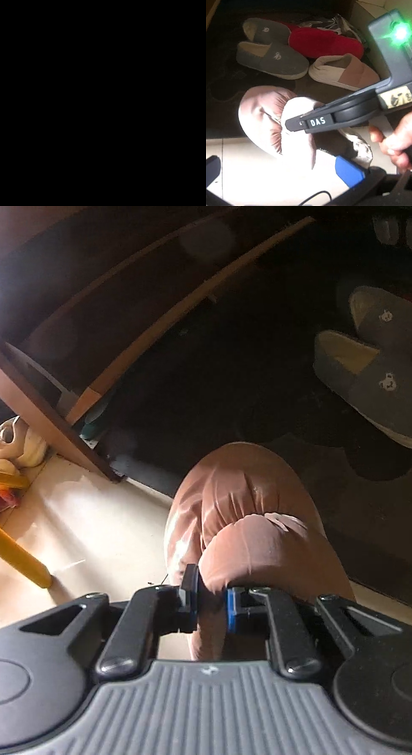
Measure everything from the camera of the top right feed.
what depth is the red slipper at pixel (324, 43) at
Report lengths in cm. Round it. 58 centimetres
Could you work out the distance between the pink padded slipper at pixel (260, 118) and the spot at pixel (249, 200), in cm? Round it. 22 centimetres
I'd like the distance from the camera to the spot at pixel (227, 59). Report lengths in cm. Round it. 61 centimetres
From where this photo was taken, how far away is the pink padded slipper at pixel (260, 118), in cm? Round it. 26 centimetres
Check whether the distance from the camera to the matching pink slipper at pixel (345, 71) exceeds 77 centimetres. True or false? False
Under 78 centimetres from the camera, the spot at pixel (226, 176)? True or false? True
